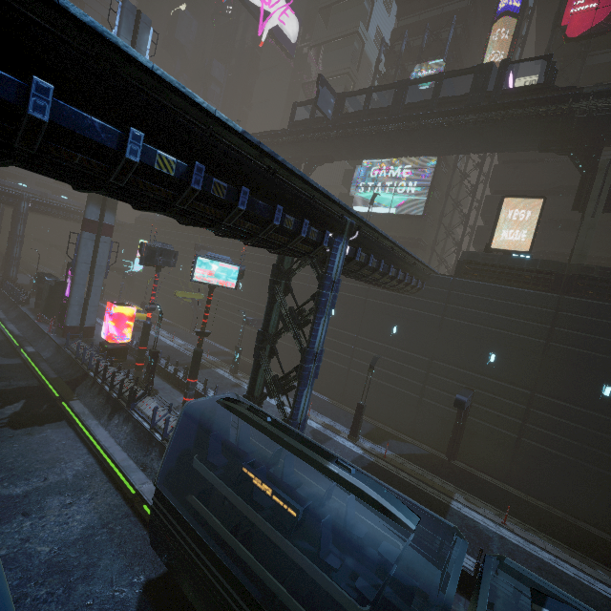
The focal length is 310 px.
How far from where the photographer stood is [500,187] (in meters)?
30.0

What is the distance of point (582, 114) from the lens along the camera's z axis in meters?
18.8

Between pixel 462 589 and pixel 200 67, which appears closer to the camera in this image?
pixel 462 589

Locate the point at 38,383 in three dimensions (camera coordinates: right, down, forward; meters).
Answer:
(-17.30, 5.05, 19.81)

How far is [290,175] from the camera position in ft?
28.5

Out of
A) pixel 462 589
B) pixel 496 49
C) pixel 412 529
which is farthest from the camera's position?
pixel 496 49

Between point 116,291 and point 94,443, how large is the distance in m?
43.3

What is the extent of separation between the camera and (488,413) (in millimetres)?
19531

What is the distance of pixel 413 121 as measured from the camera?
2472 centimetres

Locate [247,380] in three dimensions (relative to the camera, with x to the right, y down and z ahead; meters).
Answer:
(-4.91, 6.37, 25.97)

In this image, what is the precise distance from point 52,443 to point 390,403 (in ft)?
67.9

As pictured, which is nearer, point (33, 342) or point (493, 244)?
point (493, 244)

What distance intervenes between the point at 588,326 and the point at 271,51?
6548 centimetres

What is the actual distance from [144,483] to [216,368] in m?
14.5

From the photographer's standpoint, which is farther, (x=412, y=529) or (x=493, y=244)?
(x=493, y=244)

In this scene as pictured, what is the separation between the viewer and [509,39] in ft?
131

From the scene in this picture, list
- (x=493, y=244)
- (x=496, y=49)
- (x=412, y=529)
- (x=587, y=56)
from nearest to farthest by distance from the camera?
(x=412, y=529), (x=493, y=244), (x=587, y=56), (x=496, y=49)

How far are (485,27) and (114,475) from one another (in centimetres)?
5790

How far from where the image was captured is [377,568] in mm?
7066

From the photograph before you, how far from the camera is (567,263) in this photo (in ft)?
61.8

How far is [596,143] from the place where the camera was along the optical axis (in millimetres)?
20281

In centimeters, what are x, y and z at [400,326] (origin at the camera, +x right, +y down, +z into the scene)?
(728, 157, 2342)

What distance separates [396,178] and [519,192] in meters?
12.3
